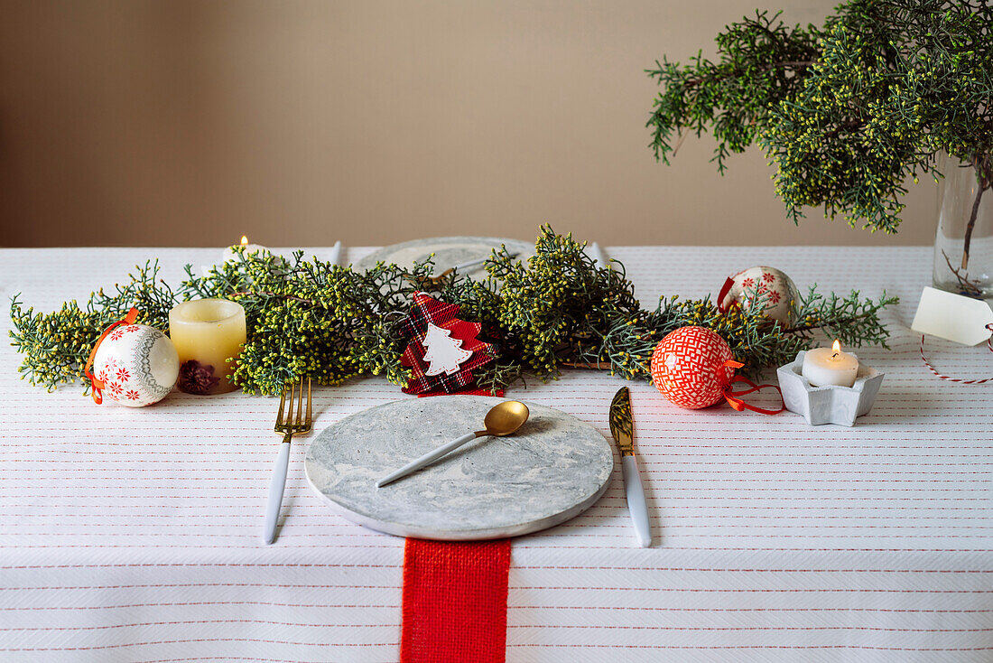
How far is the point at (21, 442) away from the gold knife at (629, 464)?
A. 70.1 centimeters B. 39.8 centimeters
B
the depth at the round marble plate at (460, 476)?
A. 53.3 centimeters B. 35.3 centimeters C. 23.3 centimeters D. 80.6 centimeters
D
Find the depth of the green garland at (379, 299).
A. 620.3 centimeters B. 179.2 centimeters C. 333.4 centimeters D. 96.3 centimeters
D
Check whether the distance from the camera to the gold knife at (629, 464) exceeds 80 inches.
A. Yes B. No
B
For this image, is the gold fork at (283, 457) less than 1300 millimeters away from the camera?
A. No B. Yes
B
